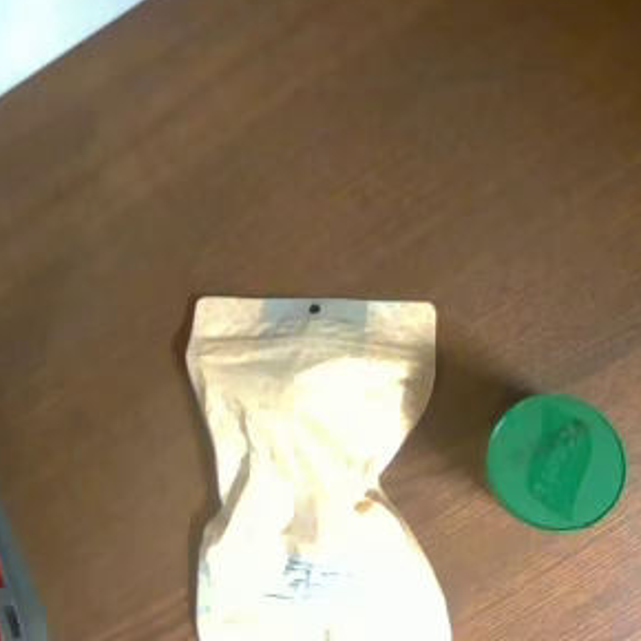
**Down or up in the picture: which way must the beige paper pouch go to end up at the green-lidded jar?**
down

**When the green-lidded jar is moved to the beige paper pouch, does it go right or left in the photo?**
left

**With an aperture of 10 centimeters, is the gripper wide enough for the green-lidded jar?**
yes

